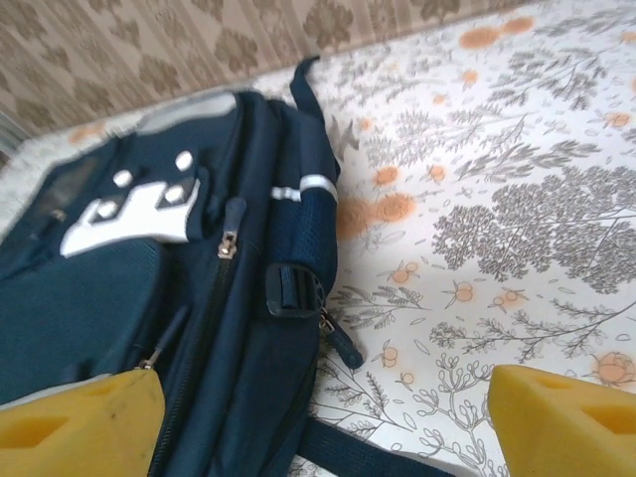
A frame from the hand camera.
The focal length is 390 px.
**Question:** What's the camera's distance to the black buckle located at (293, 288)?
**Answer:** Approx. 0.23 m

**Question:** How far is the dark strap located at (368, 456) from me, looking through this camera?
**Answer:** Approx. 0.23 m

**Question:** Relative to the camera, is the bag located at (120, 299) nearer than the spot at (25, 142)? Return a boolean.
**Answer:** True

